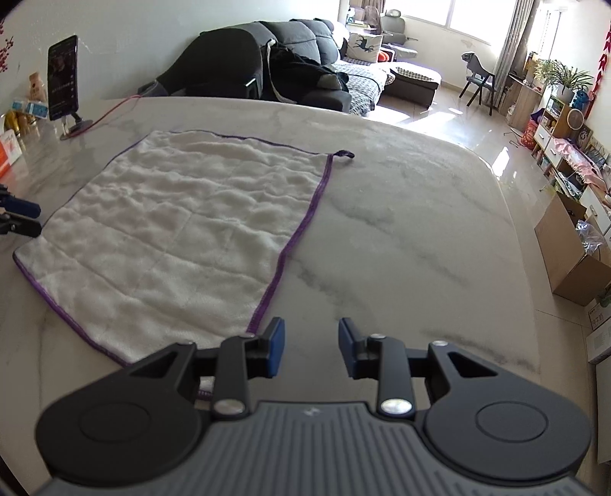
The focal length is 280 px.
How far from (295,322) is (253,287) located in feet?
0.117

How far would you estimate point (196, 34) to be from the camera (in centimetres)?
91.0

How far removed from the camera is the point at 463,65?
294.7 centimetres

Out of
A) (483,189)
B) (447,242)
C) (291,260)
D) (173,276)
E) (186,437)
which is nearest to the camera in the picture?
(186,437)

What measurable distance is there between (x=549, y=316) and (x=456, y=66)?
3635 millimetres

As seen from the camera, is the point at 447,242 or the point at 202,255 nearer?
the point at 202,255

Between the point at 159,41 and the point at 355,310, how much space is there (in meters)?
1.245

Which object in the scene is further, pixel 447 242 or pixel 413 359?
pixel 447 242

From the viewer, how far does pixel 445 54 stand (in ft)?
9.686

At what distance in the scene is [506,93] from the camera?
2.836 m

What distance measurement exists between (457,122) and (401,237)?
303.0 centimetres

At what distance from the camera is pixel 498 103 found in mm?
3061

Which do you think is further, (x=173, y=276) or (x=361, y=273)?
(x=361, y=273)

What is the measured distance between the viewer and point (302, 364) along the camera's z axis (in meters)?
0.164

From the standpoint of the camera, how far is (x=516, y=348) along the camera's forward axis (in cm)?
18.7

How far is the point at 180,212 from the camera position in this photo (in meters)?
0.222

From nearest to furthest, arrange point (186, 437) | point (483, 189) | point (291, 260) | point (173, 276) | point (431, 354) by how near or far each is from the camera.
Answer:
point (186, 437) < point (431, 354) < point (173, 276) < point (291, 260) < point (483, 189)

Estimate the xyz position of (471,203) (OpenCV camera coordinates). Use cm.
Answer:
(19.1, -6.2, 30.6)

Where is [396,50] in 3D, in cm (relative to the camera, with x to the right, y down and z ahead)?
(89.9, -225.1, 244.7)

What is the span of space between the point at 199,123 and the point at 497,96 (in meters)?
4.356

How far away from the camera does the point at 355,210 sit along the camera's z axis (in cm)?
26.3

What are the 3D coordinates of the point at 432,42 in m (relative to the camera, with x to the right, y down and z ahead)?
(1.652, -2.987, 2.897)

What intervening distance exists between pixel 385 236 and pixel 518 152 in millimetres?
3455
